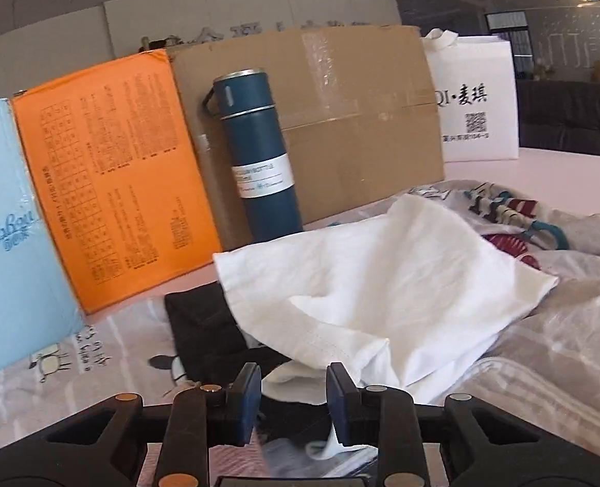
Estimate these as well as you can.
I need the depth offset of the surface at (x=324, y=19) relative to the surface at (x=311, y=476), please. Use millimeters.
That's about 4558 mm.
Distance of the surface at (x=552, y=60) from the lens? Use millimeters.
It's roughly 4896 mm from the lens.
With the surface at (x=552, y=248) as zero, what's the depth of the surface at (x=226, y=76)? Use millimeters.
Depth difference is 117 mm.
Out of the surface at (x=3, y=398) and the surface at (x=110, y=272), which one is the farther away?
The surface at (x=110, y=272), I'd say.
Q: distance between the surface at (x=226, y=76) and the surface at (x=311, y=476)? Use millimeters.
About 384 mm.
